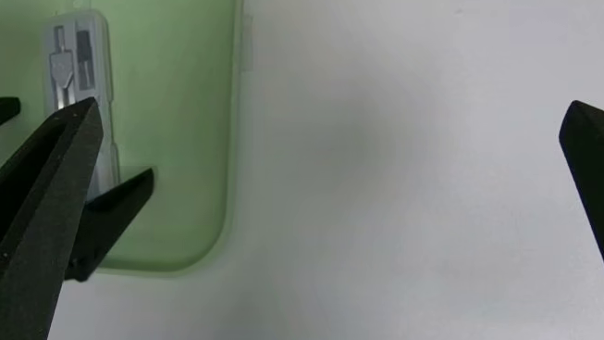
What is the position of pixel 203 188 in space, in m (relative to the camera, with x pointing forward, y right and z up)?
(0.316, -0.053, -0.010)

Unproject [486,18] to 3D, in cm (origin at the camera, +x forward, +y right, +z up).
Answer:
(30.2, 9.2, 7.6)

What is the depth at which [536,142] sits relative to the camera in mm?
293

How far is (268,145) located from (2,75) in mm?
167

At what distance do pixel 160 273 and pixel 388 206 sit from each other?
0.12 meters

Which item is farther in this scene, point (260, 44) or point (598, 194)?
point (260, 44)

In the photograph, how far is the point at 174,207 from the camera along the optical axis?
1.041 ft

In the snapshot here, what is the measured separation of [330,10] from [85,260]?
0.17 metres

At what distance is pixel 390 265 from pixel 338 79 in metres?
0.10

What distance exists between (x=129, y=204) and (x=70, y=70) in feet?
0.29

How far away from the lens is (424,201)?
0.30m

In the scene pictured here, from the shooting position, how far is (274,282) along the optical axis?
1.006 feet

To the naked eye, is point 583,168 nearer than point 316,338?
Yes

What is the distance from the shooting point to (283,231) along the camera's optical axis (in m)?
0.31

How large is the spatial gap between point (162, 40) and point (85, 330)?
16.3cm

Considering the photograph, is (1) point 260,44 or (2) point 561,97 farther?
(1) point 260,44

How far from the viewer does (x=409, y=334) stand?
0.962 ft

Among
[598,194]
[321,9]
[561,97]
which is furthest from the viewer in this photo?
[321,9]

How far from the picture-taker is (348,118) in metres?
0.31

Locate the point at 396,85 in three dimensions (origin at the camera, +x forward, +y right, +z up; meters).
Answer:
(0.306, 0.048, 0.043)

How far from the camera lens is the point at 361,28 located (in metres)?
0.31

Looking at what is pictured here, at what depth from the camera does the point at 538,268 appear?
0.29m

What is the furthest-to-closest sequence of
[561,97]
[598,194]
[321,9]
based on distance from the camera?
[321,9], [561,97], [598,194]
